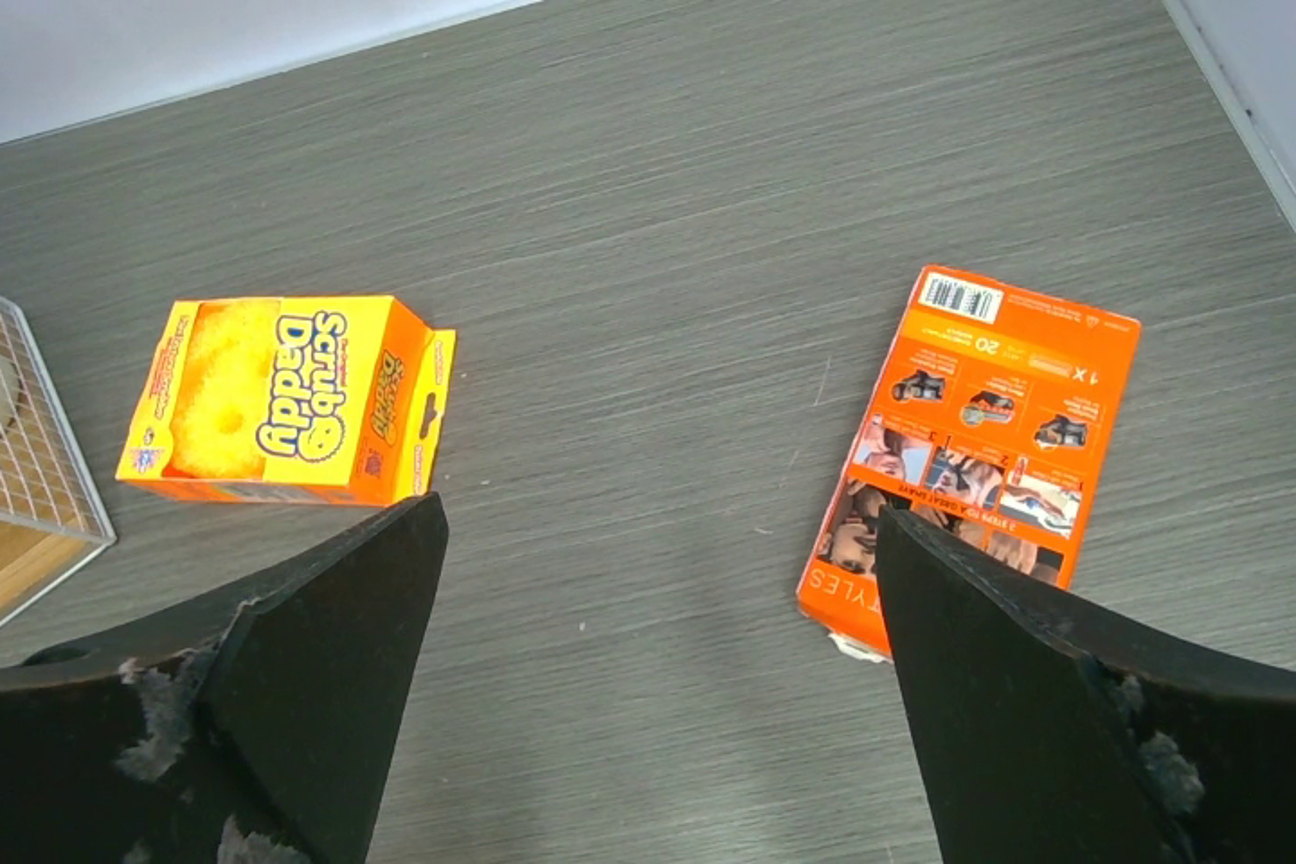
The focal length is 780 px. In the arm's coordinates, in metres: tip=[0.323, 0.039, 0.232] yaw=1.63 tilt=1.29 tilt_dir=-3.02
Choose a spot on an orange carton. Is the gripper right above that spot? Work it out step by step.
Orange carton: at (981, 441)
Spot straight below the gripper: (758, 661)
Gap right in the image ≈ 0.104 m
Gap up in the image ≈ 0.088 m
Image right, in the arm's axes = (cos(yaw), sin(yaw)) = (cos(1.63), sin(1.63)) = (-0.059, 0.998)
Image up, in the arm's axes = (-sin(yaw), cos(yaw)) = (-0.998, -0.059)
Move = gap right × image right + gap up × image up = 0.104 × (-0.059, 0.998) + 0.088 × (-0.998, -0.059) = (-0.094, 0.099) m
New position = tip + move = (0.323, 0.039) + (-0.094, 0.099) = (0.229, 0.138) m
Length of the move = √((-0.094)² + 0.099²) = 0.137 m
Lined up (within 0.02 m)? 0.137 ≥ 0.02, so no
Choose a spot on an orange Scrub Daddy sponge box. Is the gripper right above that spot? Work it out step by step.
Orange Scrub Daddy sponge box: at (297, 382)
Spot straight below the gripper: (758, 661)
Gap right in the image ≈ -0.221 m
Gap up in the image ≈ 0.133 m
Image right, in the arm's axes = (cos(yaw), sin(yaw)) = (cos(1.63), sin(1.63)) = (-0.059, 0.998)
Image up, in the arm's axes = (-sin(yaw), cos(yaw)) = (-0.998, -0.059)
Move = gap right × image right + gap up × image up = -0.221 × (-0.059, 0.998) + 0.133 × (-0.998, -0.059) = (-0.120, -0.228) m
New position = tip + move = (0.323, 0.039) + (-0.120, -0.228) = (0.203, -0.189) m
Length of the move = √((-0.120)² + (-0.228)²) = 0.258 m
Lined up (within 0.02 m)? 0.258 ≥ 0.02, so no
